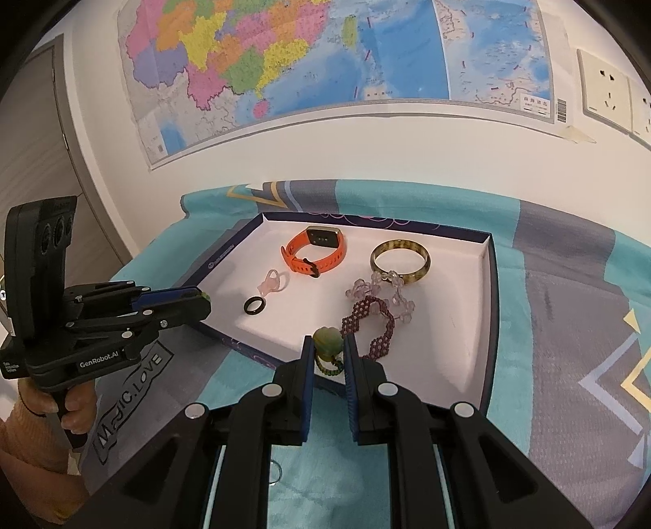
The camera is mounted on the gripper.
[request] width of the orange watch?
[reply] It measures about 6.7 centimeters.
